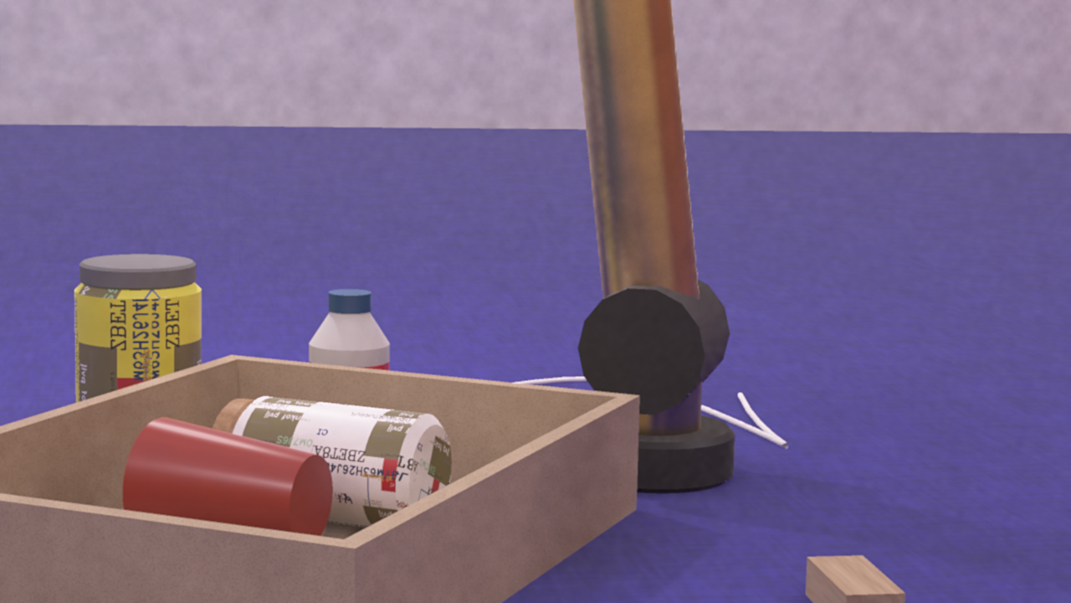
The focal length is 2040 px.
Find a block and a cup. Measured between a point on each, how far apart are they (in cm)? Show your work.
Block: pixel (848, 581), depth ≈ 109.0 cm
Cup: pixel (226, 479), depth ≈ 115.0 cm
Gap across the image ≈ 34.5 cm
Depth gap = 115.0 - 109.0 = 6.0 cm
Straight-line distance = sqrt(gap across the image^2 + depth gap^2) = sqrt(34.5^2 + 6.0^2) = 35.0 cm
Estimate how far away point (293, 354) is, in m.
1.837
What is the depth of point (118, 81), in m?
4.627
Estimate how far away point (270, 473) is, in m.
1.146
